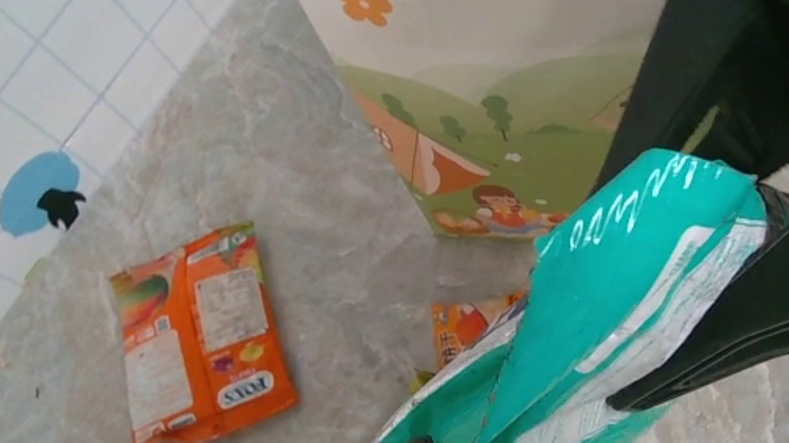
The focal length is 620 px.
Query: Suppose one were moved onto the camera's line of sight to the other, both keeping their distances. Which of the small orange packet @ (206,373) or the teal packet @ (626,277) would be blocked?
A) the teal packet
B) the small orange packet
Result: B
Query: If you widened the canvas to add room next to the teal packet @ (626,277) on the side away from the small orange packet @ (206,373), which edge would you extend, left or right?
A) left
B) right
Result: B
Query: Does `assert z(the teal packet @ (626,277)) >= z(the small orange packet @ (206,373))` pass, with z the distance along the camera's optical axis?
A) yes
B) no
Result: B
Query: Measuring each object's horizontal distance from the right edge of the image, which is closer, the teal packet @ (626,277) or the small orange packet @ (206,373)?
A) the teal packet
B) the small orange packet
Result: A
